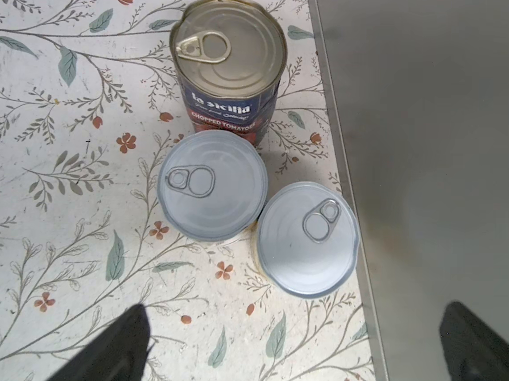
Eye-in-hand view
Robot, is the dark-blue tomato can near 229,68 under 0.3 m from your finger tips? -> Yes
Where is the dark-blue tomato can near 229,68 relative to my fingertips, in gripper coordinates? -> Left 0.040 m, up 0.046 m, forward 0.131 m
